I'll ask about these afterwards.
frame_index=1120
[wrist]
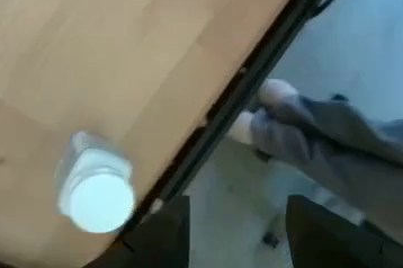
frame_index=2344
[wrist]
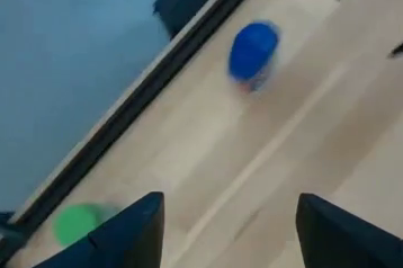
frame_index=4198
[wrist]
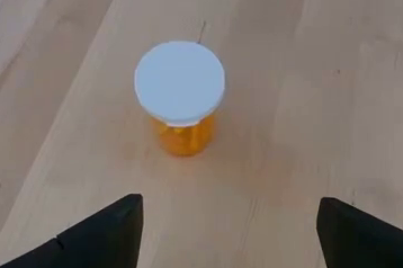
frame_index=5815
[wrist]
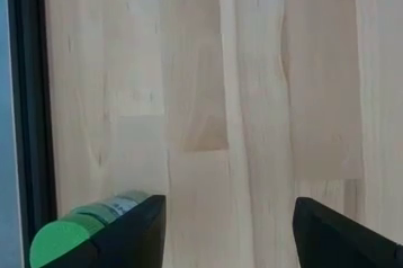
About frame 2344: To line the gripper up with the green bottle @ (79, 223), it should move 129 mm to the left and 136 mm down.
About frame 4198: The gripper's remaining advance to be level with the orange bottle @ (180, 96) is 82 mm.
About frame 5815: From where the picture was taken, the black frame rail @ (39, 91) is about 303 mm away.
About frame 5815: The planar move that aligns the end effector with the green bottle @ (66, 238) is 83 mm to the left and 59 mm down.
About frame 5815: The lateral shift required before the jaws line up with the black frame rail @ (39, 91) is 143 mm to the left.
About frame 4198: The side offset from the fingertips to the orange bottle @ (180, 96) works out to 20 mm to the left.
